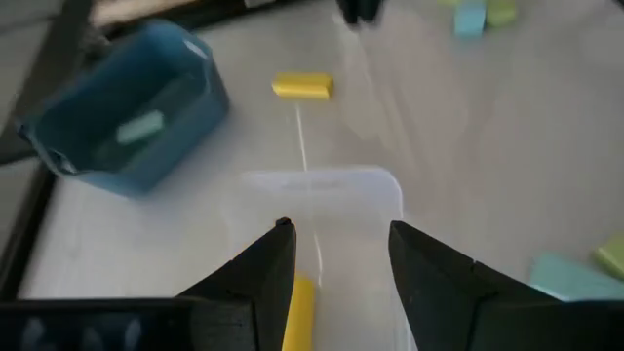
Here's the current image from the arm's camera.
Toward the light green block at (501,14), the dark blue-grey bin at (157,77) must move in the image in this vertical direction: up.
The light green block at (501,14) sits, compared with the yellow block at (306,86), to the right in the photo.
The yellow block at (306,86) reaches the dark blue-grey bin at (157,77) after moving, by the camera's directions, 209 mm left, 28 mm up and 52 mm forward.
